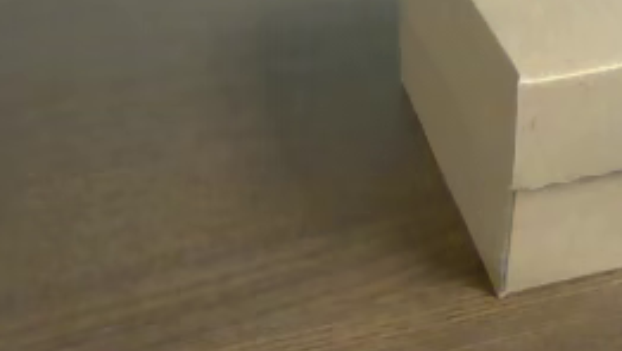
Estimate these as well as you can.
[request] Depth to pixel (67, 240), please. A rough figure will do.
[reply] The camera is separated from pixel (67, 240) by 320 millimeters.
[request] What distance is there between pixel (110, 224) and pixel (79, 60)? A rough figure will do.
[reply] From pixel (110, 224) to pixel (79, 60) it is 127 millimeters.
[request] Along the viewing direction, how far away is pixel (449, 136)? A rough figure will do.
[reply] Measured from the camera, pixel (449, 136) is 295 millimeters away.
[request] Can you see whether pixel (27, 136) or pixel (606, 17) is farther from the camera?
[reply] Ranking pixel (27, 136) and pixel (606, 17) by depth, the farther comes out as pixel (27, 136).
